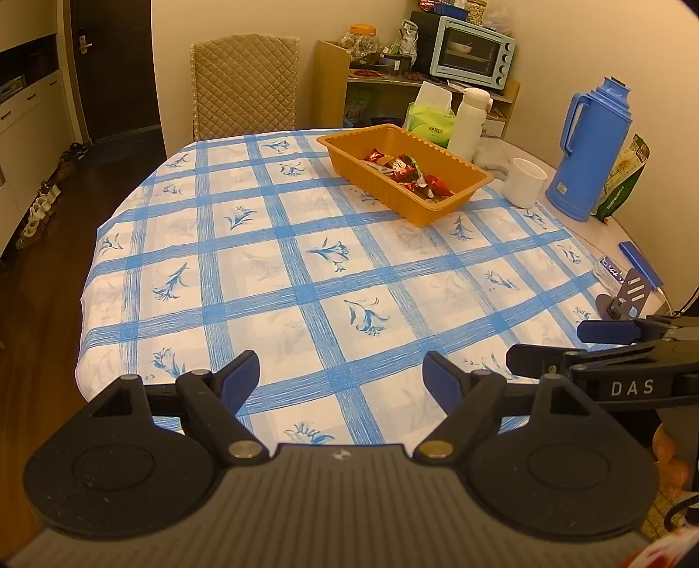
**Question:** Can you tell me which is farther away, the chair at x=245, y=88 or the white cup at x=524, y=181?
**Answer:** Farther: the chair

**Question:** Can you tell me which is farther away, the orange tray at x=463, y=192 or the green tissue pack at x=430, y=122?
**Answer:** Farther: the green tissue pack

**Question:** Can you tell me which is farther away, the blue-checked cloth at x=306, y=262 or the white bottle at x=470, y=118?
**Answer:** Farther: the white bottle

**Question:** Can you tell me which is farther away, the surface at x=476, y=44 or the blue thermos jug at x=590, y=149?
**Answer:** Farther: the surface at x=476, y=44

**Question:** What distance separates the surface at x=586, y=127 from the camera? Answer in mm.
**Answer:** About 516 millimeters.

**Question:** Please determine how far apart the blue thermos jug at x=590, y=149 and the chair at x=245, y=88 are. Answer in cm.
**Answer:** It's about 122 centimeters.

